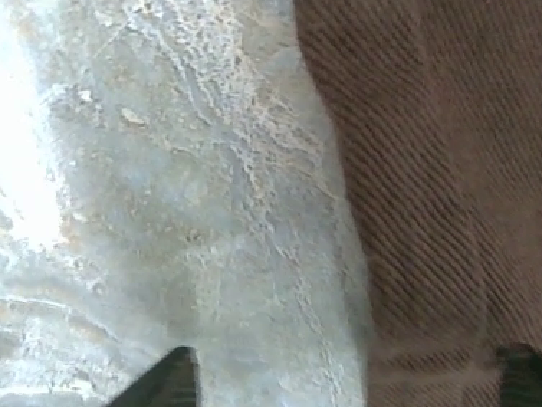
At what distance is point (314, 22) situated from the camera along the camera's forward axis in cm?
8.2

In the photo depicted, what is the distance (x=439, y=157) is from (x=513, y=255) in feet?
0.090

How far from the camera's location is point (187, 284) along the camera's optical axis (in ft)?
0.337

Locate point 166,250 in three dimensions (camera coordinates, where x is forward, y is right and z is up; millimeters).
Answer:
(99, -17, -8)

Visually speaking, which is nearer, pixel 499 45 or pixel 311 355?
pixel 499 45

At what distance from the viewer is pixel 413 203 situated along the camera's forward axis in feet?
0.310

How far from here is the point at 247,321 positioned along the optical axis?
0.108 meters

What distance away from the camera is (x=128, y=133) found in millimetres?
88

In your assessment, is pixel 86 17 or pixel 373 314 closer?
pixel 86 17

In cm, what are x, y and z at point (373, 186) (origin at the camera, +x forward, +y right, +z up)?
(9.4, 1.7, 0.3)

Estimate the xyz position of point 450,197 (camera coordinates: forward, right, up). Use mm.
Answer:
(95, 31, 1)

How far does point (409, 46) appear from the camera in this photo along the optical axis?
3.32 inches

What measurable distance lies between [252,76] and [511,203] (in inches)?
2.08

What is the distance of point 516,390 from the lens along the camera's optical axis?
0.273 ft

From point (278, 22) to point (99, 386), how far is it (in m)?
0.074

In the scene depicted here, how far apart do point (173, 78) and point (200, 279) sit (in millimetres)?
36

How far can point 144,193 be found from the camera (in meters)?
0.093

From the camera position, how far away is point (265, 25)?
0.272ft

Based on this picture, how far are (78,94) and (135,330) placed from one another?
0.044 metres

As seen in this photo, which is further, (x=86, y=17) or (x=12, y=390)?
(x=12, y=390)

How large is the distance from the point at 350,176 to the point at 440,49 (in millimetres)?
25
